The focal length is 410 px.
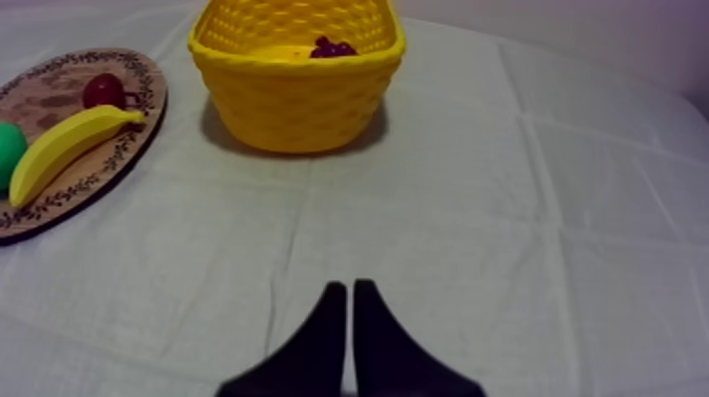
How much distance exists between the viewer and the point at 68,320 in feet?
0.760

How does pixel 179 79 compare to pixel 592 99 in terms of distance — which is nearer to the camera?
pixel 179 79

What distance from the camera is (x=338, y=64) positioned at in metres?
0.286

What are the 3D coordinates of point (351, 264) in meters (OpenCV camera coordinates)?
(-0.010, 0.048, 0.302)

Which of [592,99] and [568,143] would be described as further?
[592,99]

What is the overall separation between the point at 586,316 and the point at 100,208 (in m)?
0.418

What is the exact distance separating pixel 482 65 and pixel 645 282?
13.89 inches

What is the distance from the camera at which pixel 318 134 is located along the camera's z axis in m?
0.346

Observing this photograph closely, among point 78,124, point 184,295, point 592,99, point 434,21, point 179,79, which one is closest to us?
point 184,295

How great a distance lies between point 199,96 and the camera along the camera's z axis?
41.9 centimetres

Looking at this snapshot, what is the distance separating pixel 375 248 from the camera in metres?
0.314

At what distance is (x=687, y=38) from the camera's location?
1.795 feet

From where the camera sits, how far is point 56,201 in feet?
0.935

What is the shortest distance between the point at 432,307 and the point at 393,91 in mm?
265

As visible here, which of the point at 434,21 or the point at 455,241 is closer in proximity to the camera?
the point at 455,241

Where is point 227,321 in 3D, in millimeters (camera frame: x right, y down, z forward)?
(-93, 82, 258)

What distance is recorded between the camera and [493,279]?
12.08 inches

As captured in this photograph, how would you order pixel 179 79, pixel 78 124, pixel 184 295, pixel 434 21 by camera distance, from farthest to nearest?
pixel 434 21
pixel 179 79
pixel 78 124
pixel 184 295

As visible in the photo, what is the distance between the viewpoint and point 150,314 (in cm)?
25.0

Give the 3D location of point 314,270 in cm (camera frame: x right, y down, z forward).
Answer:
(-3.7, 5.1, 29.3)

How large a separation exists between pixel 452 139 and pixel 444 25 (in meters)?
0.278

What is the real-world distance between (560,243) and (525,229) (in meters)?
0.036

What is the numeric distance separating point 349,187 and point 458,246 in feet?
0.343
